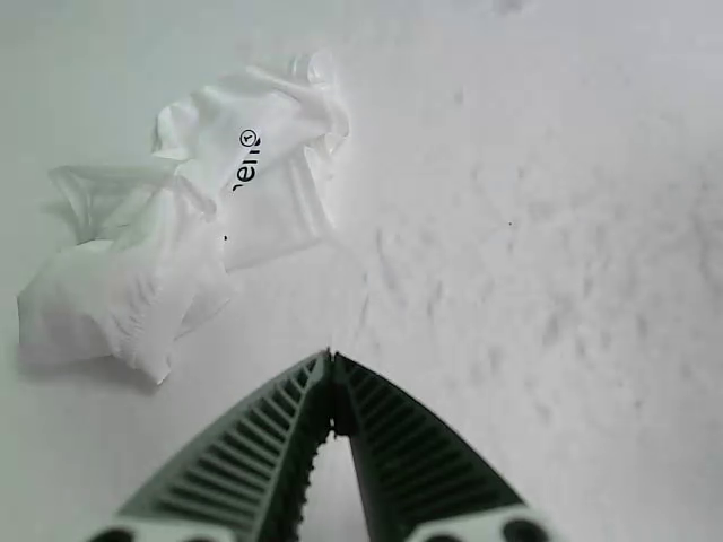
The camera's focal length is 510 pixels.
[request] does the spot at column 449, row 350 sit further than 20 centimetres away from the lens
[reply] yep
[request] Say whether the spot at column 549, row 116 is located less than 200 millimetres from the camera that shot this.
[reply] nope
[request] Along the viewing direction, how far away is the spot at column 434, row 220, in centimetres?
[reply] Roughly 32 centimetres.
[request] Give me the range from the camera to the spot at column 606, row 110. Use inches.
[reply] It's about 13 inches away.
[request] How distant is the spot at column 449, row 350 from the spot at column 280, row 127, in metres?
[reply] 0.19 metres or so.
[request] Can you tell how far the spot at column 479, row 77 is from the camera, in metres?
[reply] Its depth is about 0.35 metres.
